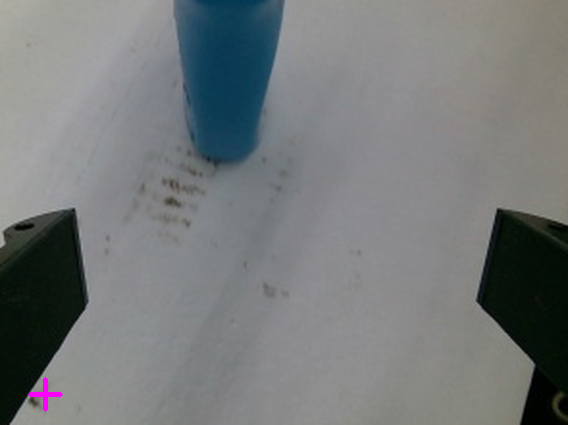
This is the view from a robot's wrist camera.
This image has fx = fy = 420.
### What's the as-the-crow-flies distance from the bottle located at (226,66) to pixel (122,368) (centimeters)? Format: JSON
{"result_cm": 17.2}

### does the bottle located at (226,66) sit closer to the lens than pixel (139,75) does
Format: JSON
{"result": true}

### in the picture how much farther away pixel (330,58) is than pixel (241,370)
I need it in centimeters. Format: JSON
{"result_cm": 6.1}

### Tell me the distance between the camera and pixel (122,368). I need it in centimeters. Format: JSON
{"result_cm": 22.8}

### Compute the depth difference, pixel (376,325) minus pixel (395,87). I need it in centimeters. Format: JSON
{"result_cm": -4.4}

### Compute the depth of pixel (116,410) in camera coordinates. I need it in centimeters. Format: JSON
{"result_cm": 22.2}

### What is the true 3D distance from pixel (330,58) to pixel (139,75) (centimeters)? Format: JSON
{"result_cm": 13.3}

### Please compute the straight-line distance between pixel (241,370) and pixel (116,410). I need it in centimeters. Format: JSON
{"result_cm": 7.2}

